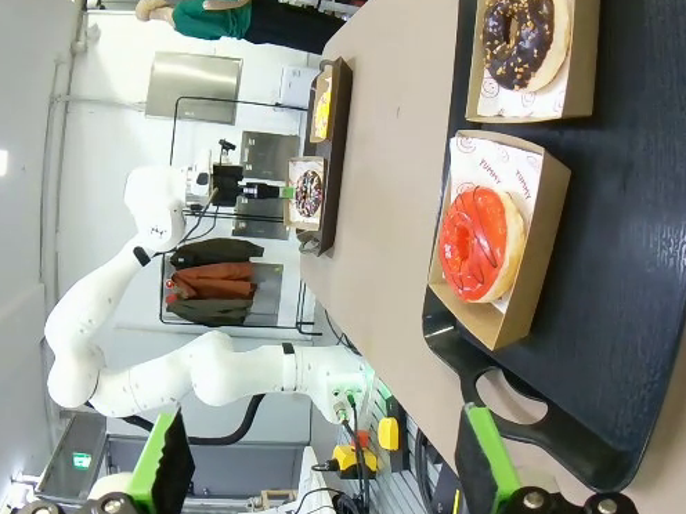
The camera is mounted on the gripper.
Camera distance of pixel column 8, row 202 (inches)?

It's roughly 114.5 inches from the lens.

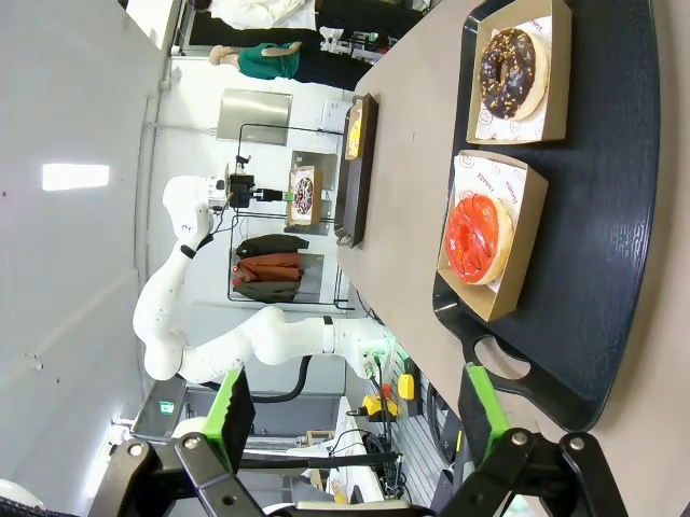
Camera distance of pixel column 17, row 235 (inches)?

It's roughly 68.2 inches from the lens.

